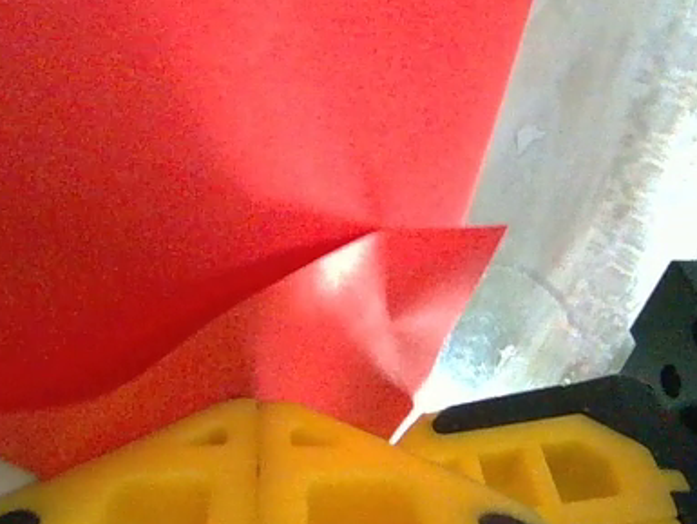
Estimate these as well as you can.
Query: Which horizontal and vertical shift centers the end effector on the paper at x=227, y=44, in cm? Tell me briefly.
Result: I'd say 0.3 cm left and 5.3 cm up.
